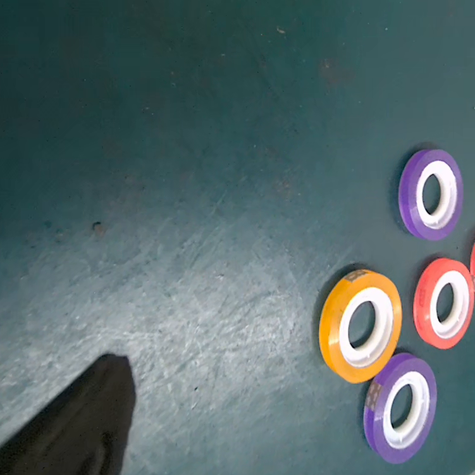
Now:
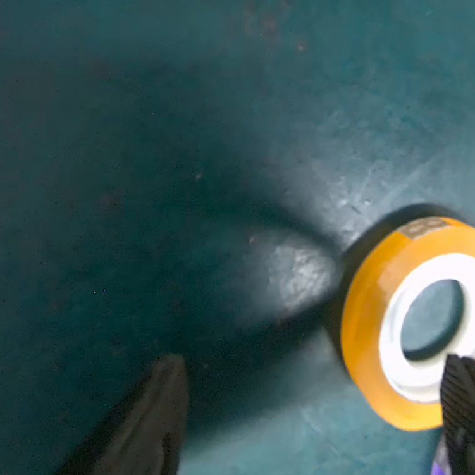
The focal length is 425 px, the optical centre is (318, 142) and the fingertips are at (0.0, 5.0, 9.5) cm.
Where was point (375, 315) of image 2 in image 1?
[336, 324]
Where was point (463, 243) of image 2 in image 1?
[374, 282]
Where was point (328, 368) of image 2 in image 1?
[313, 355]
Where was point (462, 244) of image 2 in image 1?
[373, 282]
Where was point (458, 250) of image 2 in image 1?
[372, 286]
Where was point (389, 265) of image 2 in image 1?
[340, 297]
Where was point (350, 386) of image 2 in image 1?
[322, 364]
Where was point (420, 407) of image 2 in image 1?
[359, 370]
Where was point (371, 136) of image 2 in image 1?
[330, 232]
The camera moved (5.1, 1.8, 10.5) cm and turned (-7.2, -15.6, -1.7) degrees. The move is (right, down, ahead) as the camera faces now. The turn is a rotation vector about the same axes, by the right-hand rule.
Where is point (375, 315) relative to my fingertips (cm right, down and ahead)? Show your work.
Match in image 1: (336, 324)
Lens distortion: small
Without the rotation = (336, 324) rotated by (7.2, 15.6, 1.7) degrees = (448, 273)
Disparity in x = 448 - 375 = 73 px
Pixels from centre = 448 - 318 = 130 px
Depth = (focal length × move right - pixels from centre × move ahead) / disparity = (425 × 5.1 - 130 × 10.5) / 73 = (2167.5 - 1365) / 73 = 802.5 / 73 = 11.0 cm
Right of the camera ≈ 1.5 cm
Down from the camera ≈ 4.2 cm
Offset = (right, down, depth) - fingertips = (1.5, 4.2, 11.0) - (0.0, 5.0, 9.5) = (1.5, -0.8, 1.5) cm
Between the fingers? no
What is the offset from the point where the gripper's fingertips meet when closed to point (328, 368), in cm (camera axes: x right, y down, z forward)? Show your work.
Match in image 1: (313, 355)
Lens distortion: small
Without the rotation = (313, 355) rotated by (7.2, 15.6, 1.7) degrees = (423, 299)
Disparity in x = 423 - 328 = 95 px
Pixels from centre = 423 - 318 = 105 px
Depth = (focal length × move right - pixels from centre × move ahead) / disparity = (425 × 5.1 - 105 × 10.5) / 95 = (2167.5 - 1102.5) / 95 = 1065 / 95 = 11.2 cm
Right of the camera ≈ 0.3 cm
Down from the camera ≈ 5.6 cm
Offset = (right, down, depth) - fingertips = (0.3, 5.6, 11.2) - (0.0, 5.0, 9.5) = (0.3, 0.6, 1.7) cm
Between the fingers? maybe
